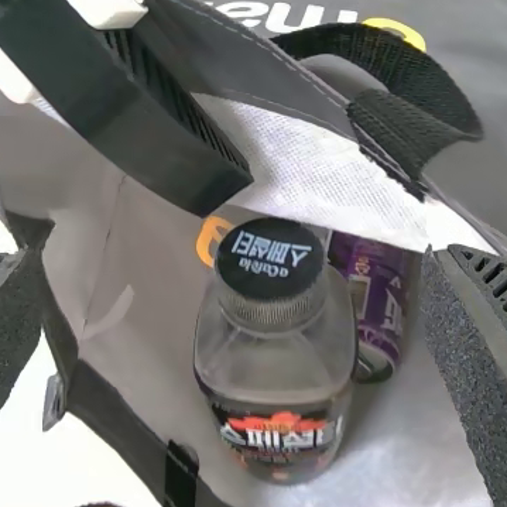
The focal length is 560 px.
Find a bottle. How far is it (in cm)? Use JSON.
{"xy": [276, 326], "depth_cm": 19.9}
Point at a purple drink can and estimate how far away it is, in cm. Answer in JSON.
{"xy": [373, 267], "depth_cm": 30.9}
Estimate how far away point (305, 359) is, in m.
0.207
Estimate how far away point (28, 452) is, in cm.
32.8
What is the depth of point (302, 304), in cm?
19.6
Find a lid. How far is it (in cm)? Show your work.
Pixel: (270, 260)
Edges: (217, 279), (323, 268)
Apparent size = sqrt((323 - 217)^2 + (279 - 268)^2) = 107 px
Physical size ≈ 3.7 cm
Distance from the camera = focal length * physical size / apparent size = 560 * 3.7 / 107 = 19.4 cm
